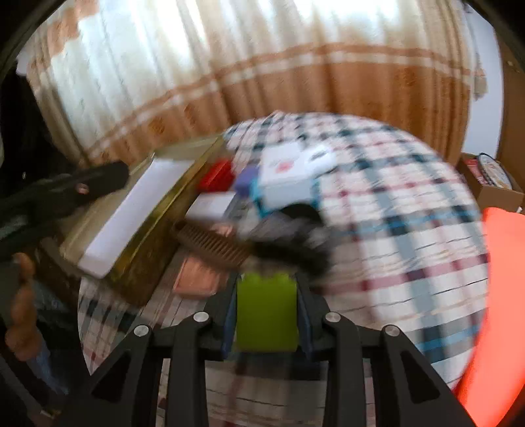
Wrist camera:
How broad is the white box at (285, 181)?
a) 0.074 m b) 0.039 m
b
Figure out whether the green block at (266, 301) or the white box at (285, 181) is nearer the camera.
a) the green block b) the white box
a
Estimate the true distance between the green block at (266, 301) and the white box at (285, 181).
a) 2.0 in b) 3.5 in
b
